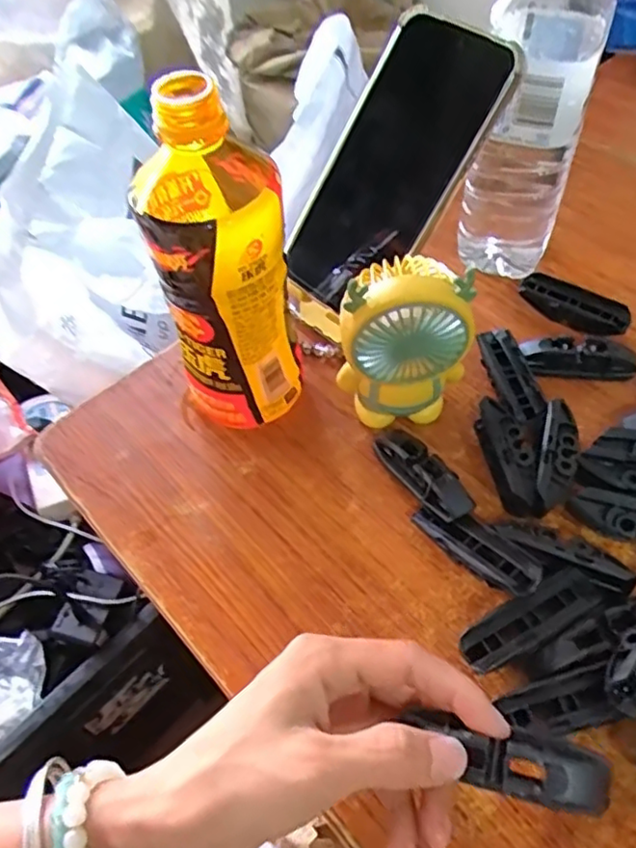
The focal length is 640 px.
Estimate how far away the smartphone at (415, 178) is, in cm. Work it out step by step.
Edge pixels: (468, 28), (329, 307)
True span parallel to the image plane ≈ 18.4 cm
Span in pixels = √((468 − 329)² + (307 − 28)²) = 312 px
Depth = focal length × true span ÷ span in pixels = 640 × 18.4 ÷ 312 = 37.7 cm
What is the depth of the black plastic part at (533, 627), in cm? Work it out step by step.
Edge pixels: (464, 660), (593, 583)
True span parallel to the image plane ≈ 7.2 cm
Span in pixels = √((593 − 464)² + (660 − 583)²) = 150 px
Depth = focal length × true span ÷ span in pixels = 640 × 7.2 ÷ 150 = 30.7 cm
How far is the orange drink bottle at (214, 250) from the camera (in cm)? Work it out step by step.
Edge pixels: (167, 74), (277, 418)
True span parallel to the image plane ≈ 19.4 cm
Span in pixels = √((277 − 167)² + (418 − 74)²) = 361 px
Depth = focal length × true span ÷ span in pixels = 640 × 19.4 ÷ 361 = 34.4 cm
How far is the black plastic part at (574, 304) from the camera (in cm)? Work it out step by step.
Edge pixels: (518, 286), (628, 328)
True span parallel to the image plane ≈ 7.8 cm
Span in pixels = √((628 − 518)² + (328 − 286)²) = 118 px
Depth = focal length × true span ÷ span in pixels = 640 × 7.8 ÷ 118 = 42.3 cm
